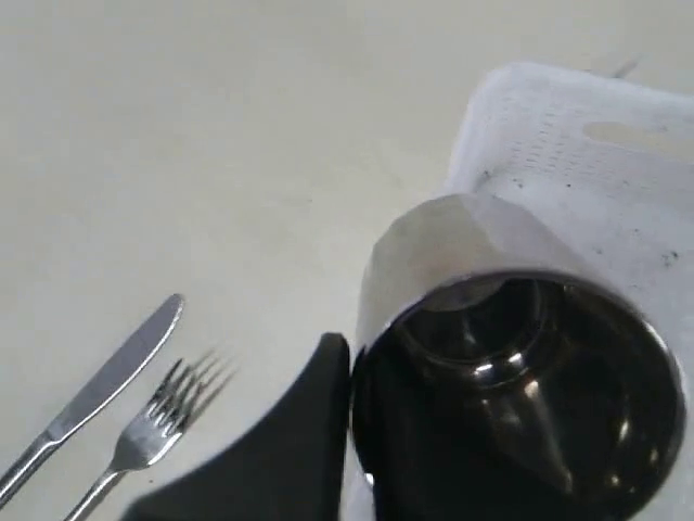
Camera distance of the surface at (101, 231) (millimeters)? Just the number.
314
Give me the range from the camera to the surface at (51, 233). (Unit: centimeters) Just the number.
31.8
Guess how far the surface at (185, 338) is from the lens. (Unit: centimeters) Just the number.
29.2
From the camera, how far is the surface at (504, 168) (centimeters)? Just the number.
28.4
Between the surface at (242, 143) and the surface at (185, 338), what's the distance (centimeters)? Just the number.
11.4
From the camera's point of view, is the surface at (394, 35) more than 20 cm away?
yes
